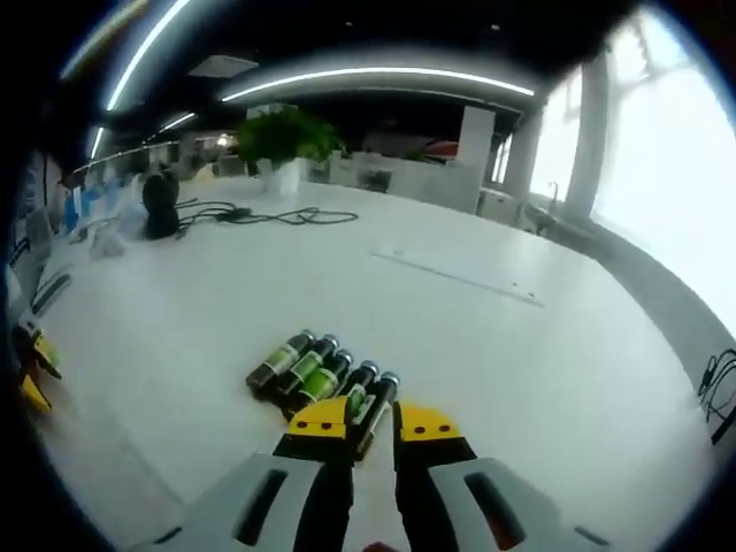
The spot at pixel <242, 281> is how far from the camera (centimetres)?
Around 26.5 cm.
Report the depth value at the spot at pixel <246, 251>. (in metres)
Its depth is about 0.341 m.
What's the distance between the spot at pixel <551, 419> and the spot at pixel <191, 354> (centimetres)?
That's roughly 31.1 cm.
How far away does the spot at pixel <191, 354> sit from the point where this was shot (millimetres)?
It's roughly 154 mm from the lens.
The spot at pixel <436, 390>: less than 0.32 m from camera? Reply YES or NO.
YES
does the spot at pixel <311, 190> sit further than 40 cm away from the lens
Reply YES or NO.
YES
